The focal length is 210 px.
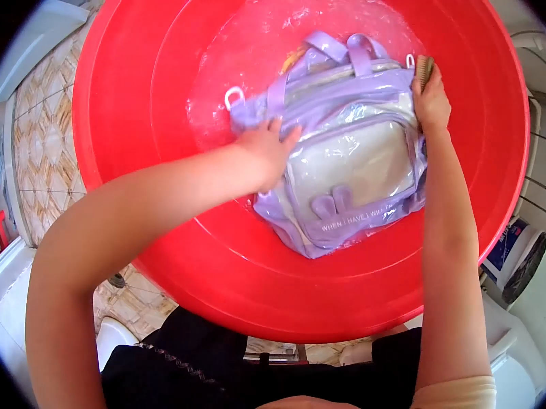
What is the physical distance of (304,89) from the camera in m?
0.313

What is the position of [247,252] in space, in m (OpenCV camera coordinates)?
(-0.042, 0.079, 0.337)

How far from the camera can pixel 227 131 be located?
0.335 m

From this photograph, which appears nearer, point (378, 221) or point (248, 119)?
point (248, 119)

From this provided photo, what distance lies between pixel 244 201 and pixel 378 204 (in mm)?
255

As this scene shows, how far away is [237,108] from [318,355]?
86.3 centimetres

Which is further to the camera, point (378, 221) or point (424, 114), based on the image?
point (378, 221)

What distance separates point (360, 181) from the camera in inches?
15.43

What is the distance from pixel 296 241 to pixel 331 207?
9.4 cm

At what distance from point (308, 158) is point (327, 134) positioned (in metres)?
0.053

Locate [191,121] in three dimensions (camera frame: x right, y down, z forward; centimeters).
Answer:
(-14.0, -14.1, 31.7)

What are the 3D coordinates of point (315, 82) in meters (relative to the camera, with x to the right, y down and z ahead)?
(0.068, -0.206, 0.303)

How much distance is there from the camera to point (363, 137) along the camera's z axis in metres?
0.337

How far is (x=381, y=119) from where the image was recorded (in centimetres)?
31.5

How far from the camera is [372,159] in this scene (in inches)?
14.22

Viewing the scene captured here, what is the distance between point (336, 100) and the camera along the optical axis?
1.021 ft

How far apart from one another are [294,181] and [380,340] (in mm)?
347

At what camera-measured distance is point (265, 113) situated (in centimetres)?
33.5

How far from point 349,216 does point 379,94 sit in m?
0.237

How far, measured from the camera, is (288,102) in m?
0.328
